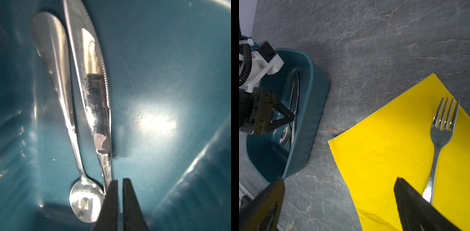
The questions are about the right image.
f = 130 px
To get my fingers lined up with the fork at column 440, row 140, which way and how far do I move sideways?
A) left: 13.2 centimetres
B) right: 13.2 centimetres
B

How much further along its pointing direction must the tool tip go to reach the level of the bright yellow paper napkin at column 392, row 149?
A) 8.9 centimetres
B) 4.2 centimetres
A

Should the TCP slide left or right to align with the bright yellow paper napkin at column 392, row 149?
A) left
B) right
B

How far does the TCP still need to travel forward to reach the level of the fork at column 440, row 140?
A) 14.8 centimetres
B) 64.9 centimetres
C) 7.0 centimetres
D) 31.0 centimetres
C

